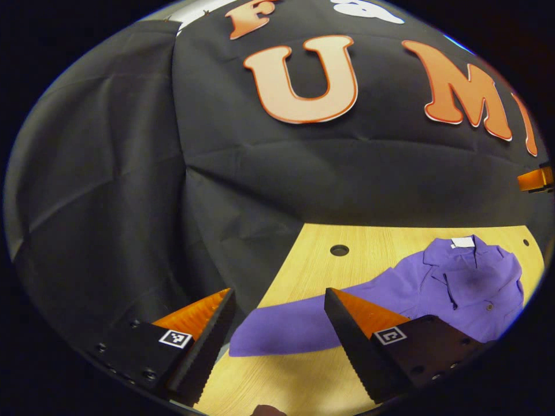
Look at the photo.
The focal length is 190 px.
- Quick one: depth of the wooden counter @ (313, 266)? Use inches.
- It's about 17.7 in away.
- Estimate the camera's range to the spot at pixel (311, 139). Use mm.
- The spot at pixel (311, 139) sits about 478 mm away.
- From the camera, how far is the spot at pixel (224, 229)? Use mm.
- Maybe 710 mm.
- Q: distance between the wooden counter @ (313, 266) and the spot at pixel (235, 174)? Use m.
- Straight line: 0.439 m.
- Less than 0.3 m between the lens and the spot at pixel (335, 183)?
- Nope
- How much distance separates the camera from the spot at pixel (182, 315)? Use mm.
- About 92 mm from the camera.
